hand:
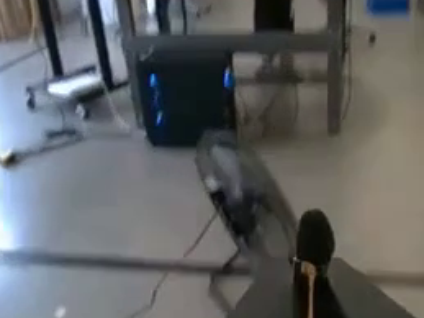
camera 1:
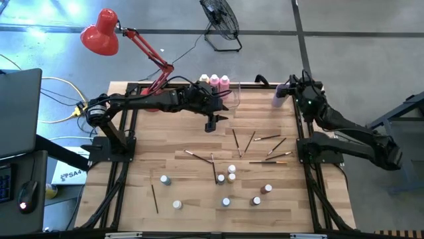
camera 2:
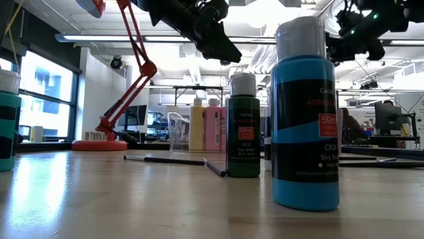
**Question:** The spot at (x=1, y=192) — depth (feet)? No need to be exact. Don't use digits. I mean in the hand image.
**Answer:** nine feet

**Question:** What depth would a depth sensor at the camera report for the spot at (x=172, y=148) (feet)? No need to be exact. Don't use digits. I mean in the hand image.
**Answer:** ten feet

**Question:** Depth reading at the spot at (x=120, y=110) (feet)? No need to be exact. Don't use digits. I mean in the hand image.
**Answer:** twelve feet

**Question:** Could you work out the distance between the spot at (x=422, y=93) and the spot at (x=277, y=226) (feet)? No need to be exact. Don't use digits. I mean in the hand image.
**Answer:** eight feet

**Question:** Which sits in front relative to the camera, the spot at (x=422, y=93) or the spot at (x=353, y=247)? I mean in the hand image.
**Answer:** the spot at (x=353, y=247)

